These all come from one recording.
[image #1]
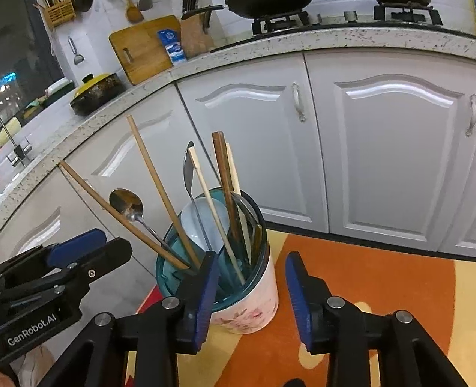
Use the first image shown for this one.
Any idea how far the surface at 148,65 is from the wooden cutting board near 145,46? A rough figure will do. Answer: 95 mm
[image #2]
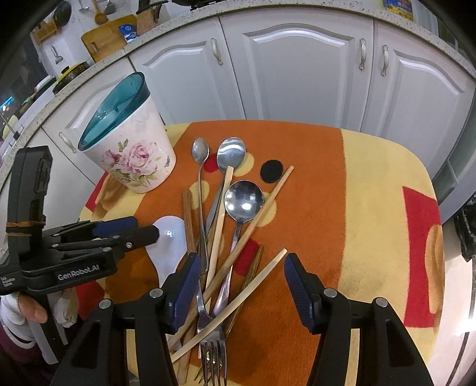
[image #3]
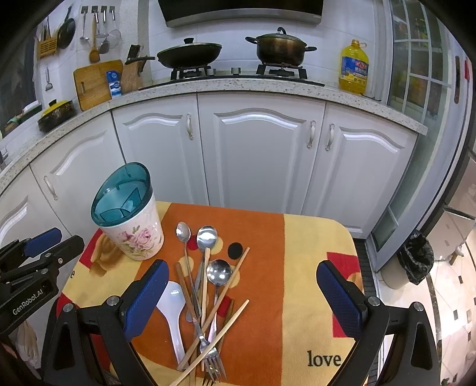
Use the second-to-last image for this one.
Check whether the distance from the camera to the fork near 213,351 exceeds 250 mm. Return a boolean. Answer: False
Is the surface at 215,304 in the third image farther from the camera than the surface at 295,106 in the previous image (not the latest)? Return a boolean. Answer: False
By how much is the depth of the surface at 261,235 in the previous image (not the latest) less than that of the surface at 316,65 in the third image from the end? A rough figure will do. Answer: 281 mm
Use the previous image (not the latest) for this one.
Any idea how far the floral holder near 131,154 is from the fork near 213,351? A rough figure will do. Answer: 218 mm
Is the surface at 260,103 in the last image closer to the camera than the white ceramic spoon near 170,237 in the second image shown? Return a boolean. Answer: False
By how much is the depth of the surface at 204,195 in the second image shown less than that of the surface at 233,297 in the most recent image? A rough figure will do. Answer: 46 mm
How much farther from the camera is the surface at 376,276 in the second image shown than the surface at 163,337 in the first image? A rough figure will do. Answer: 68 mm
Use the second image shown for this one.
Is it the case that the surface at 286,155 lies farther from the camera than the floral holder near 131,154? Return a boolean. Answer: True
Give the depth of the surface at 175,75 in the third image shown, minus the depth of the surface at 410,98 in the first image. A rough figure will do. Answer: 353 mm
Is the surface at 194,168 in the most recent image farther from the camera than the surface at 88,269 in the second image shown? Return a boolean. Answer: True
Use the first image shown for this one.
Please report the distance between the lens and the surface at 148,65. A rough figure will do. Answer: 863 mm
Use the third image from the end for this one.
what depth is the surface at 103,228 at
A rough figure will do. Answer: 580 mm
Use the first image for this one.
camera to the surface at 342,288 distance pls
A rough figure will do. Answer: 251 mm
